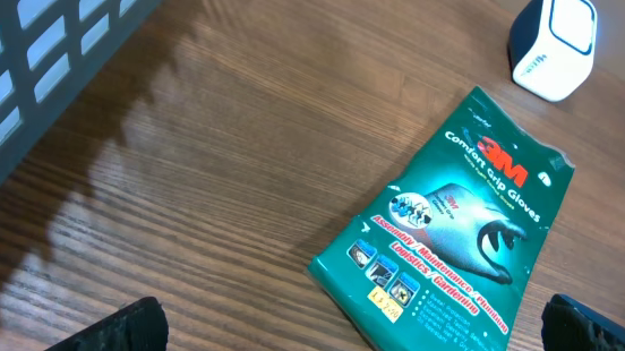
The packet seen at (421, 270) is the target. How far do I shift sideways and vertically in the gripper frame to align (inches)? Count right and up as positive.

1.7, -3.1

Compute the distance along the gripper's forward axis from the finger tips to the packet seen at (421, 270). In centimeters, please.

11.7

